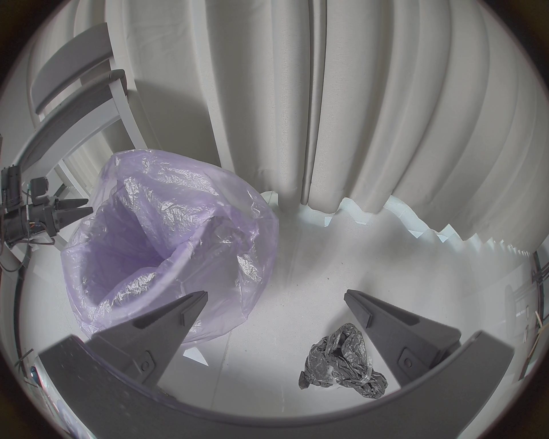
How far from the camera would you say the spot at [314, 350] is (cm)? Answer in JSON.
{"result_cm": 16.8}

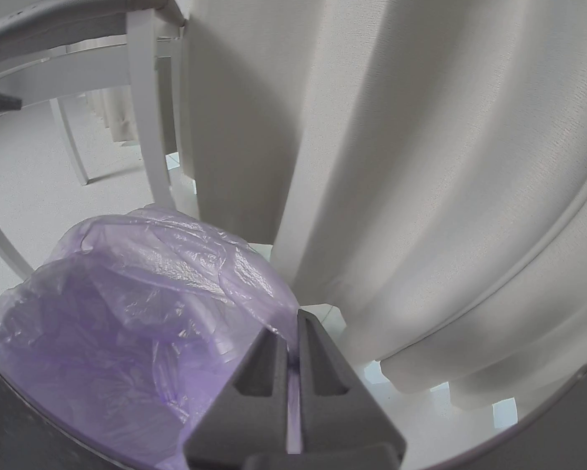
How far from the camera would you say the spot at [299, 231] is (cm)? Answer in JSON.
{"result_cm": 26.1}

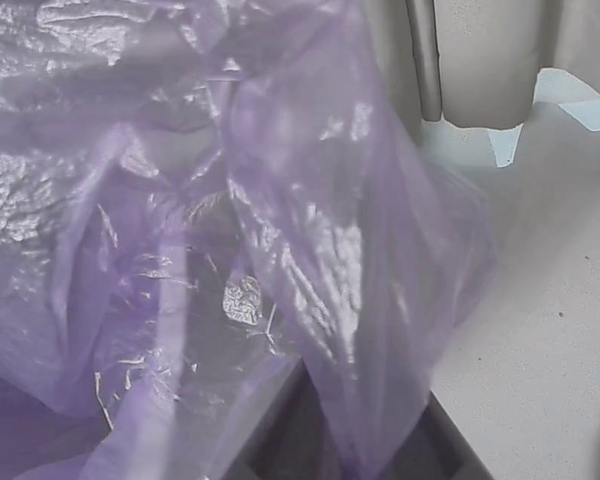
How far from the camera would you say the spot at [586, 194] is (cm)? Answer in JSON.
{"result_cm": 29.9}

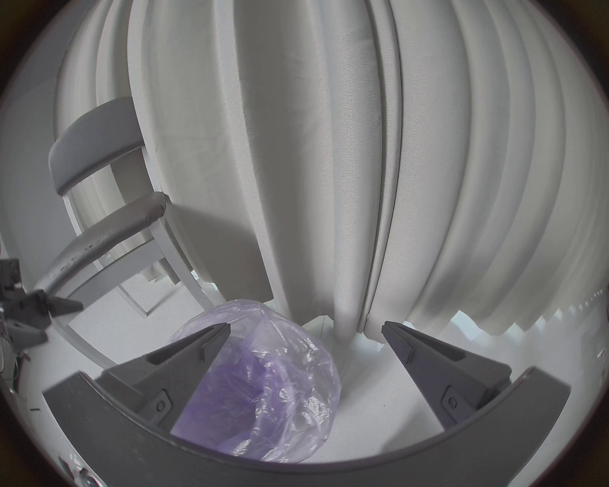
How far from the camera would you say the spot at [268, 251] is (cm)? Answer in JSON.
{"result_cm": 29.5}

